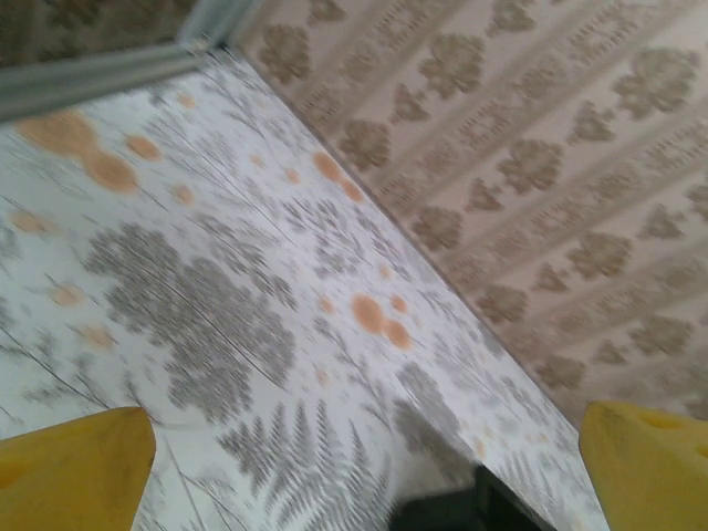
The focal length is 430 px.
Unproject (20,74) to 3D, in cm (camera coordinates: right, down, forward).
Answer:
(-22.4, -12.7, 28.3)

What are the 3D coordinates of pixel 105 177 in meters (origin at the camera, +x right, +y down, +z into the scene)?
(-0.170, -0.060, 0.289)

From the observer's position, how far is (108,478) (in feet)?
0.260

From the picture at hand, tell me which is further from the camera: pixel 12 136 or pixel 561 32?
pixel 561 32

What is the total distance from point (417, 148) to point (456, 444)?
329mm

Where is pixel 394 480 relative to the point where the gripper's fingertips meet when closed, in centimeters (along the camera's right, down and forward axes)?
(2.7, 13.4, 24.2)

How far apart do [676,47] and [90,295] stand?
517 mm

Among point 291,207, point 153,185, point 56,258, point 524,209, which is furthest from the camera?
point 524,209

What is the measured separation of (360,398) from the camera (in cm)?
35.3

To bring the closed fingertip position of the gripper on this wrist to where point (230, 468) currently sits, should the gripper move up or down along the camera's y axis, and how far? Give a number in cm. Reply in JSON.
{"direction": "down", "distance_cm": 8.5}

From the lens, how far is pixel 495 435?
18.26 inches

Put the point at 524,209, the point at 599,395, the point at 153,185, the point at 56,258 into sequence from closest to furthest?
the point at 56,258, the point at 153,185, the point at 524,209, the point at 599,395

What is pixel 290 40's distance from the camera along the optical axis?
496 mm

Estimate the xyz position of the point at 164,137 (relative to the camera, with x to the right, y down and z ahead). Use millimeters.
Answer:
(-155, -103, 343)

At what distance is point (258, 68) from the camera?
51.6 cm

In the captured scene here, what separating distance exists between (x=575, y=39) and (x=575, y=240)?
8.67 inches

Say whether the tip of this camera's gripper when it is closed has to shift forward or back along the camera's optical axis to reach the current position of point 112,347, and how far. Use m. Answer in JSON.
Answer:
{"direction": "forward", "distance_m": 0.147}

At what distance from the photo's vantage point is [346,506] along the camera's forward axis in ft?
0.970

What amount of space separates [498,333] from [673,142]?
1.027 ft

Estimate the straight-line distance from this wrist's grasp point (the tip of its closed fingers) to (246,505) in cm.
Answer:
19.9

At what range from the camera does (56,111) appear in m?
0.288

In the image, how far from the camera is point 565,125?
453 mm

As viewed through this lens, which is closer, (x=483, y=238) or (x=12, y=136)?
(x=12, y=136)

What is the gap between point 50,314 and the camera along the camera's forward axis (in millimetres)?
227

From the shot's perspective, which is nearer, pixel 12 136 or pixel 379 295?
pixel 12 136

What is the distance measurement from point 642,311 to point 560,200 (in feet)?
0.598

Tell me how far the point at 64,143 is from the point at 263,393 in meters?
0.212
